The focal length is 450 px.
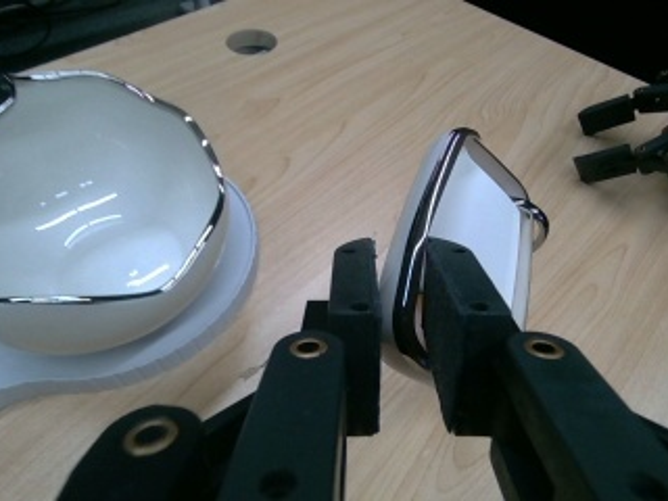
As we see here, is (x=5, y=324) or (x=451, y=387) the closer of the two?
(x=451, y=387)

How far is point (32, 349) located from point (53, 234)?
83 millimetres

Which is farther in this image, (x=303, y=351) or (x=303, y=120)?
(x=303, y=120)

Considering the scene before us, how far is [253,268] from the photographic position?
278mm

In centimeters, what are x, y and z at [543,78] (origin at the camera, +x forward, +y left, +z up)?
(43.9, -20.9, 17.1)

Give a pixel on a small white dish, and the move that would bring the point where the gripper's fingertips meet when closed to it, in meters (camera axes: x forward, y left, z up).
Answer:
[476, 236], offset (0.013, -0.025, 0.011)

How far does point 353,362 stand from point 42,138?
0.736ft

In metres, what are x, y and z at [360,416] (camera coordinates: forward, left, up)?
(0.081, -0.005, -0.030)

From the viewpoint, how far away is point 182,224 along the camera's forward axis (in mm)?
255

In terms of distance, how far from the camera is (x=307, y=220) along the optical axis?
313 millimetres

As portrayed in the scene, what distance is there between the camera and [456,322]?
0.077m

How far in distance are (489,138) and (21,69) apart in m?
1.617

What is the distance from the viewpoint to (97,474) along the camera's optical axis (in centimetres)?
5.2

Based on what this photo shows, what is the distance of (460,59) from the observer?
451 millimetres

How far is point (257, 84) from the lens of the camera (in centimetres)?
40.6

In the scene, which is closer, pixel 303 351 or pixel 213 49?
pixel 303 351

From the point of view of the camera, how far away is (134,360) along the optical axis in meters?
0.234

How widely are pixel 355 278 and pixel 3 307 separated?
0.484 feet
